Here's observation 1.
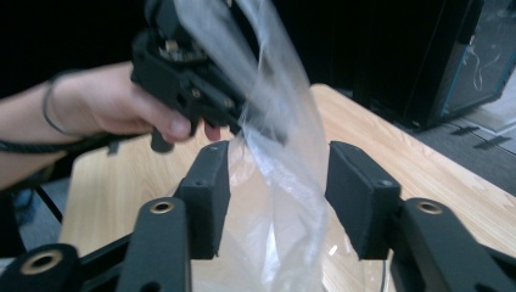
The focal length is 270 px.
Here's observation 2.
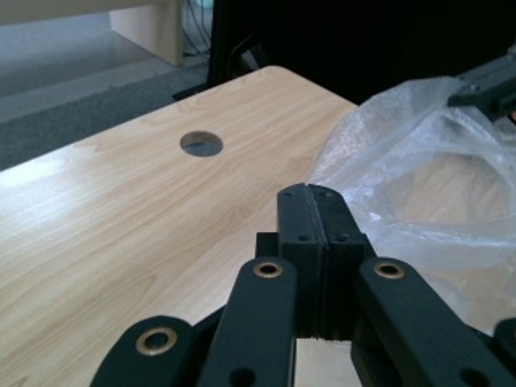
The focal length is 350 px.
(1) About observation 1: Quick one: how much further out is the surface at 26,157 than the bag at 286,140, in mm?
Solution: 78
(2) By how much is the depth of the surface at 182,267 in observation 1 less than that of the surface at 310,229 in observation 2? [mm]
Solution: 38
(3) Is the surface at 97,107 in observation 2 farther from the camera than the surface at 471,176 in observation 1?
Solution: Yes.
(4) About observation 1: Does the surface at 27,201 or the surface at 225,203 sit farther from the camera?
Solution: surface at 27,201
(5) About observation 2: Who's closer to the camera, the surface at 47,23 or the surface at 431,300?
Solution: surface at 431,300
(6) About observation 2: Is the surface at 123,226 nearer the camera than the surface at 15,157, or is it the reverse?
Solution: surface at 123,226
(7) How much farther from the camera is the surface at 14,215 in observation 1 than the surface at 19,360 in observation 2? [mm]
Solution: 191
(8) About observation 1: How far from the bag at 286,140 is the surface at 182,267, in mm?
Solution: 144
